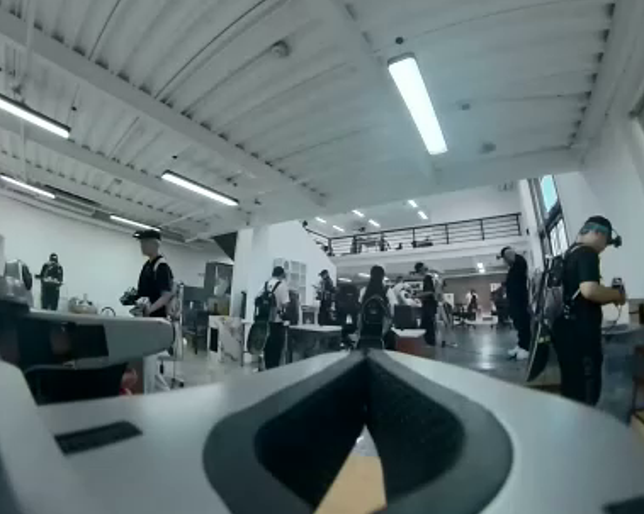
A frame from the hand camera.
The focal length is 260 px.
Judging by eye, the spot at column 247, row 133 is 256 cm from the camera.
The depth of the spot at column 174, row 158 is 311 cm.
The picture puts the spot at column 213, row 34 at a depth of 138 cm.
The distance separating the spot at column 247, row 133 and the spot at column 174, row 158 is roughly 130 cm.
Subtracting the depth of the spot at column 580, row 51 from that of the spot at column 284, row 145 gives 181 cm.
